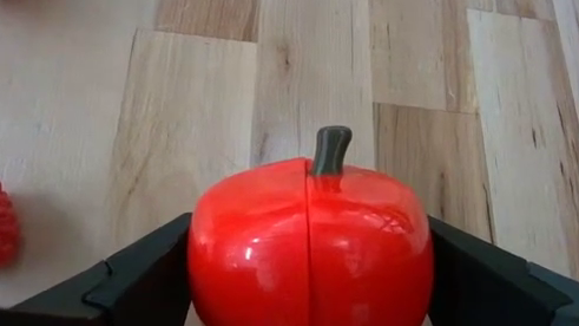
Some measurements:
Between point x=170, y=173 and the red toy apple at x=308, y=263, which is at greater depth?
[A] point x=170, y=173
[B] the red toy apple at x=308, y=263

[A]

